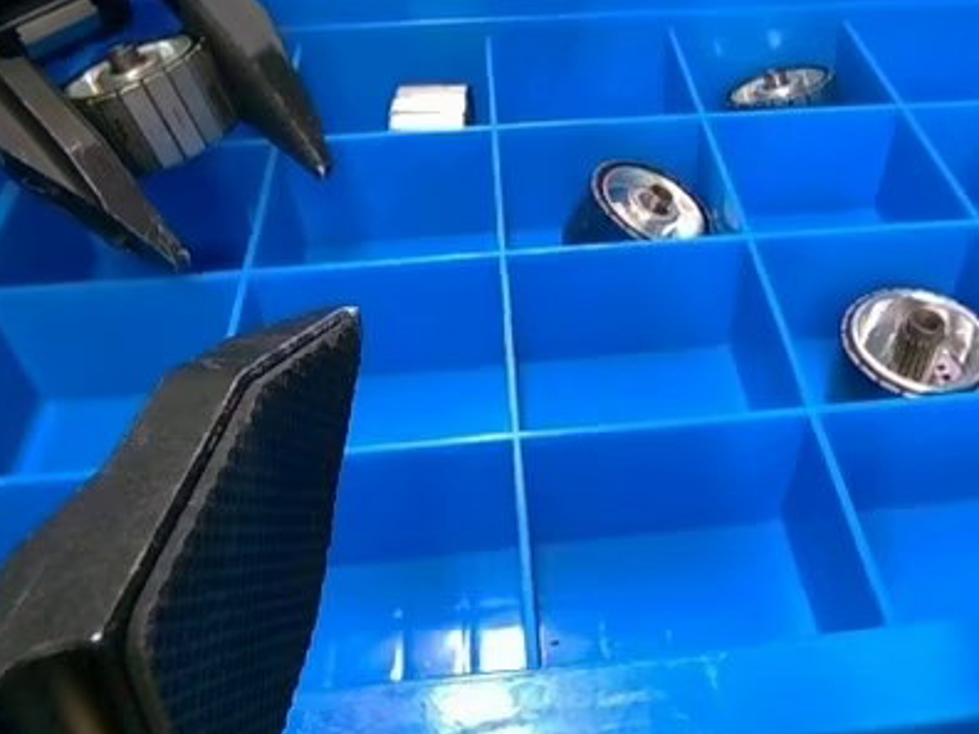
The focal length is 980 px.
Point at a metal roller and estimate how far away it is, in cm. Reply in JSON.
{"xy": [156, 100], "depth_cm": 20.9}
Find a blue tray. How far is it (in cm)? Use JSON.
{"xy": [656, 567], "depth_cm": 18.6}
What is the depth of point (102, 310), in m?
0.199
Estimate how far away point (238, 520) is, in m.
0.070
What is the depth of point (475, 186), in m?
0.246
